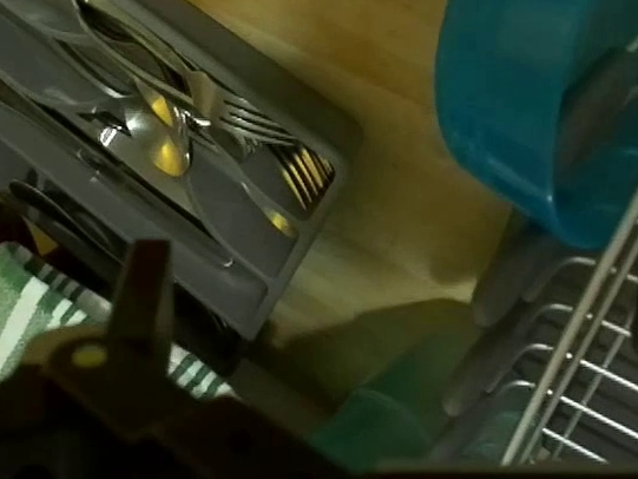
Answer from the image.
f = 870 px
Prompt: Given 0.13 meters, is the blue bowl at pixel column 586, row 24 nearer the camera than that? True or false?
Response: false

Prompt: between the point at column 293, row 120 and the point at column 409, row 322 which is further from camera
Response: point at column 409, row 322

Prompt: Let me know the depth of the point at column 366, row 407. Report lengths in meters. Digits only.
Response: 0.447

Prompt: Range to the point at column 350, row 133 in meters? Digits only.
Response: 0.469

Prompt: How much distance separates the camera from the point at column 449, row 448 in meters? Digits only.
Response: 0.386

Prompt: What distance separates the blue bowl at pixel column 586, row 24 from the point at column 449, row 448 in meters? Digits only.
Response: 0.210

